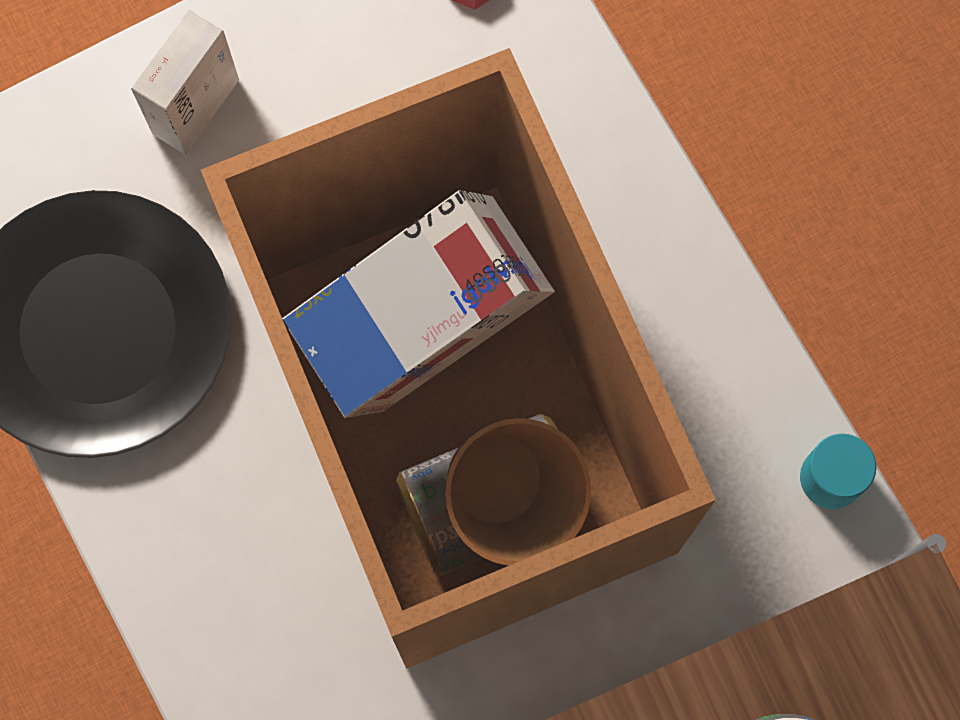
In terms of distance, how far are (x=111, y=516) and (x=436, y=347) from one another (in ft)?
1.11

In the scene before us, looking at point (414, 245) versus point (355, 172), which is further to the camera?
point (355, 172)

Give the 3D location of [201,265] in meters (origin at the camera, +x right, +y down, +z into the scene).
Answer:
(-0.194, -0.066, 1.346)

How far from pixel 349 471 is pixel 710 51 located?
1157mm

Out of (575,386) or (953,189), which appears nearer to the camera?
(575,386)

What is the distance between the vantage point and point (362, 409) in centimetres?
112.9

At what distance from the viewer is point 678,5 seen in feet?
7.68

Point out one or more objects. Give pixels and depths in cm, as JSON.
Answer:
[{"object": "plate", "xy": [106, 323], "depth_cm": 135.0}]

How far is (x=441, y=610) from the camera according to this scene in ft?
3.57

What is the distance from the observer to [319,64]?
4.594ft

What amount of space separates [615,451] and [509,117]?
0.853 ft

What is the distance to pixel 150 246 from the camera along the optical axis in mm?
1357

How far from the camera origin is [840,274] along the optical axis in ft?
7.42

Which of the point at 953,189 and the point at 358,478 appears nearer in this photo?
the point at 358,478

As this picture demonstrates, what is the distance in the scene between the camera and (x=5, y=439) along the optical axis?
2215 millimetres

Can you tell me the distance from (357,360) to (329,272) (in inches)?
10.07

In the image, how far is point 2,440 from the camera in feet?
7.27

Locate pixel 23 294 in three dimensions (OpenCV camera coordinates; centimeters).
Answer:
(-32.0, -4.6, 135.4)
